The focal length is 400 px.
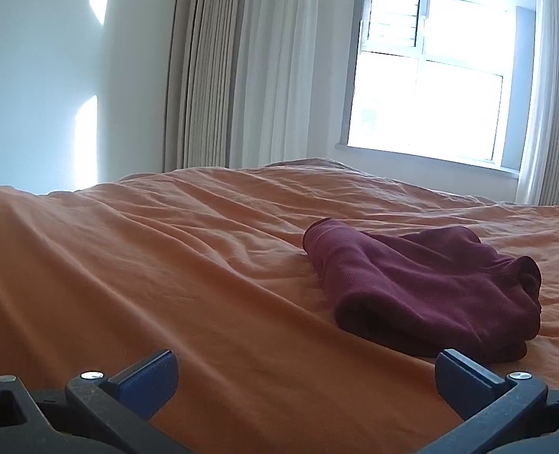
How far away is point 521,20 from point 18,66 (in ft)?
12.347

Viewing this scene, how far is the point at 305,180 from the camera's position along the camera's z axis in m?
0.853

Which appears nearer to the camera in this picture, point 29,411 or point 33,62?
point 29,411

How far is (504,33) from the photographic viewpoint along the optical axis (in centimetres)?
301.2

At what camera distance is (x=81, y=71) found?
75.25 inches

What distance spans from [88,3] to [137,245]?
2.112 meters

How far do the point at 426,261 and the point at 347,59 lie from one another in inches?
107.17

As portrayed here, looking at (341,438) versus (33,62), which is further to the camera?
(33,62)

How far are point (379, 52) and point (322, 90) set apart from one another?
0.923m

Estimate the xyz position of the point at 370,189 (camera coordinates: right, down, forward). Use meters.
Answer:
(0.195, -0.083, 0.844)

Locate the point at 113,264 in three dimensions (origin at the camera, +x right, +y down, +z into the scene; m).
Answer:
(-0.156, 0.033, 0.353)

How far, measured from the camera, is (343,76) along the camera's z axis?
283.9 centimetres

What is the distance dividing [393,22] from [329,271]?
143.31 inches

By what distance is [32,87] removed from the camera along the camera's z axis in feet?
5.142

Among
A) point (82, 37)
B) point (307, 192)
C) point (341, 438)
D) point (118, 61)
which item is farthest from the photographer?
point (118, 61)

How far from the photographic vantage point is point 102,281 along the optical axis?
325 mm

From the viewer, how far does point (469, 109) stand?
3251 millimetres

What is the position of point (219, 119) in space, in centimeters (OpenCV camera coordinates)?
(-46.8, -82.7, 297.9)

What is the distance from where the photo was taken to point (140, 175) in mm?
794

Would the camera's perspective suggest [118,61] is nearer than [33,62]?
No

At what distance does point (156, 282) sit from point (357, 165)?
278.7cm

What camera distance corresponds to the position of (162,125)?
2.986 meters

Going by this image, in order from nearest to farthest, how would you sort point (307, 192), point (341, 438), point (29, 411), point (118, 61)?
point (29, 411)
point (341, 438)
point (307, 192)
point (118, 61)
